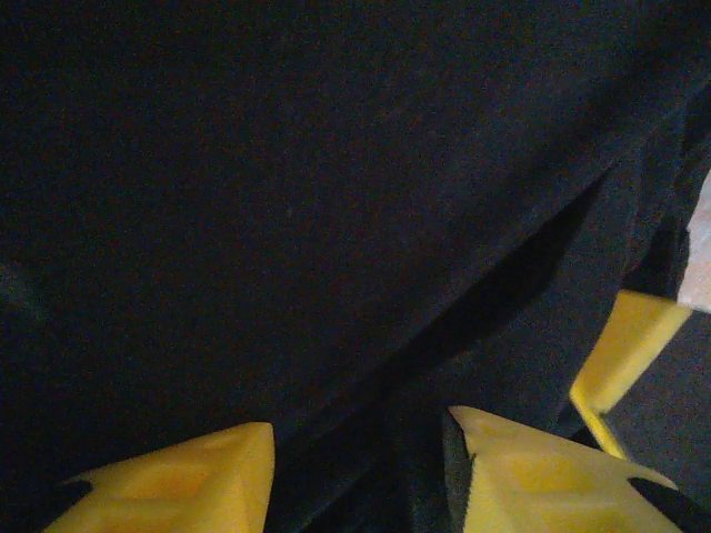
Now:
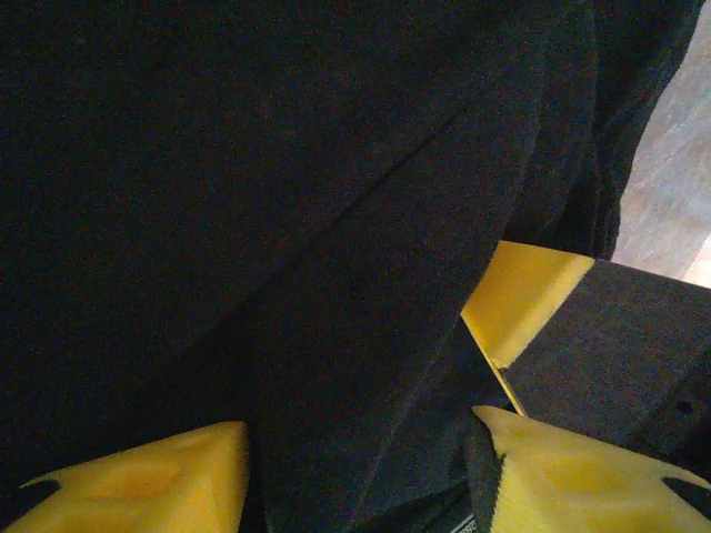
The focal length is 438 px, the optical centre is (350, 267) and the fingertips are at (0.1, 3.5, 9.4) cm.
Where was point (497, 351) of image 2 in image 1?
[598, 394]
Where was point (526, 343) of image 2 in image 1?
[625, 388]
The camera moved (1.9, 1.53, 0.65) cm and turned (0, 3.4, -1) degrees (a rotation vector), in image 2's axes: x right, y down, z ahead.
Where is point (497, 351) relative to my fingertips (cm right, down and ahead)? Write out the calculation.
In image 1: (598, 394)
Lens distortion: small
Corrected for the turn = (598, 394) rotated by (0, -3.4, 1) degrees = (563, 394)
Shift in x = 563 - 497 = 66 px
Pixels from centre = 563 - 350 = 213 px
Depth = (focal length × move right - pixels from centre × move ahead) / shift = (438 × 1.9 - 213 × 0.65) / 66 = (832.2 - 138.45) / 66 = 693.75 / 66 = 10.5 cm
Right of the camera = (x - centre x) × depth / focal length = (497 - 350) × 10.5 / 438 = 3.5 cm
Down from the camera = (y - centre y) × depth / focal length = (351 - 267) × 10.5 / 438 = 2.0 cm
From the fingertips = (right, down, depth) - fingertips = (3.5, 2.0, 10.5) - (0.1, 3.5, 9.4) = (3.4, -1.5, 1.1) cm
Between the fingers? no
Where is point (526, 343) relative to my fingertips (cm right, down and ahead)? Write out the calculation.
In image 1: (625, 388)
Lens distortion: small
Corrected for the turn = (625, 388) rotated by (0, -3.4, 1) degrees = (588, 388)
Shift in x = 588 - 526 = 62 px
Pixels from centre = 588 - 350 = 238 px
Depth = (focal length × move right - pixels from centre × move ahead) / shift = (438 × 1.9 - 238 × 0.65) / 62 = (832.2 - 154.7) / 62 = 677.5 / 62 = 10.9 cm
Right of the camera = (x - centre x) × depth / focal length = (526 - 350) × 10.9 / 438 = 4.4 cm
Down from the camera = (y - centre y) × depth / focal length = (343 - 267) × 10.9 / 438 = 1.9 cm
From the fingertips = (right, down, depth) - fingertips = (4.4, 1.9, 10.9) - (0.1, 3.5, 9.4) = (4.3, -1.6, 1.5) cm
Between the fingers? no
